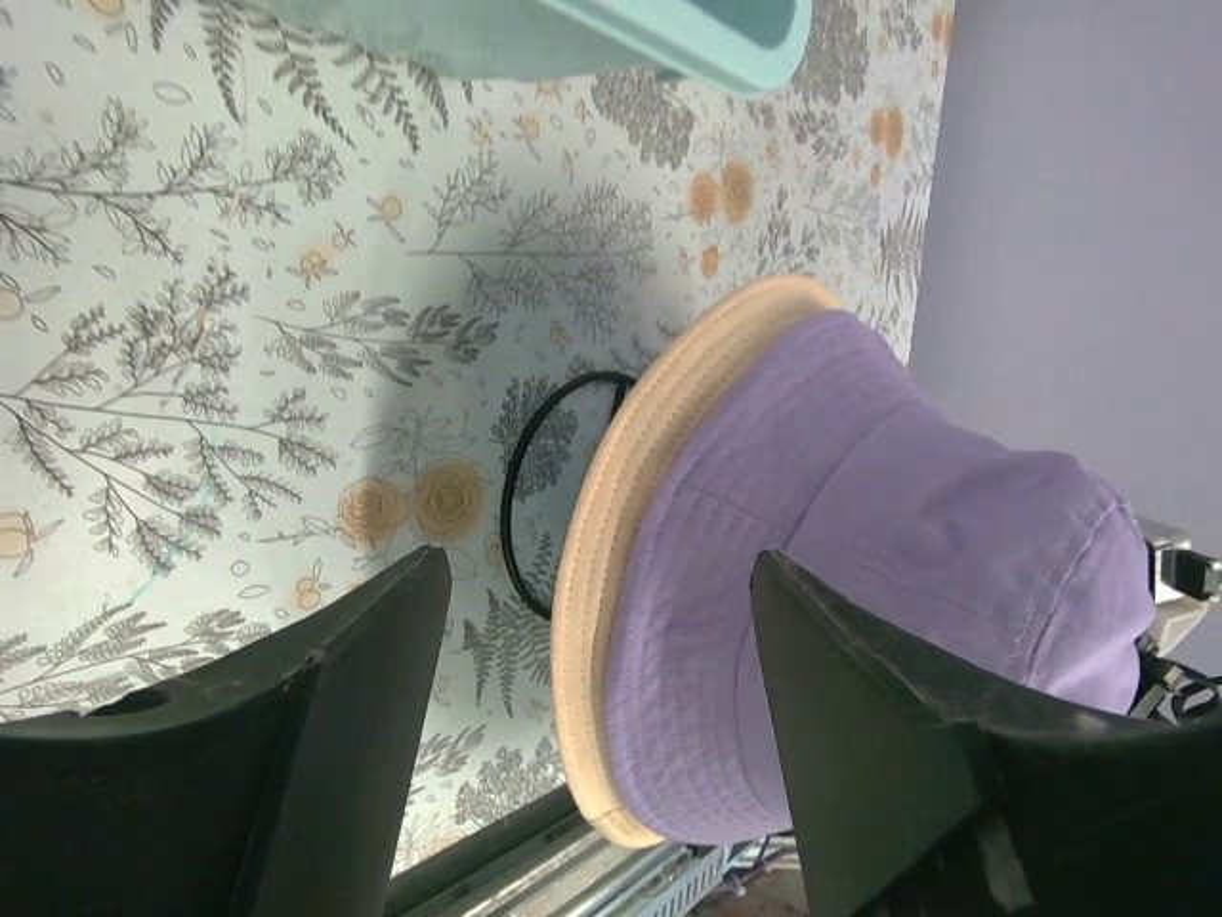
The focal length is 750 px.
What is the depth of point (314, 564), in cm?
29.5
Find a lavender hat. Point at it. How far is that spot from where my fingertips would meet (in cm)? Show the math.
Where the fingertips would meet: pixel (597, 562), depth ~ 14.9 cm
Lavender hat: pixel (778, 430), depth ~ 26.8 cm
Ahead = object depth - fingertip depth = 26.8 - 14.9 = 11.9 cm
Right of the fingertips ~ 6.2 cm
Down from the fingertips ~ -3.2 cm
Total distance = sqrt(ahead**2 + right**2 + down**2) = sqrt(11.9**2 + 6.2**2 + (-3.2)**2) = 13.8 cm
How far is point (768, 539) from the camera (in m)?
0.256
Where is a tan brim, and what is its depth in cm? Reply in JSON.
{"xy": [673, 400], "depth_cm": 26.7}
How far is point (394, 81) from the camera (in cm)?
28.9
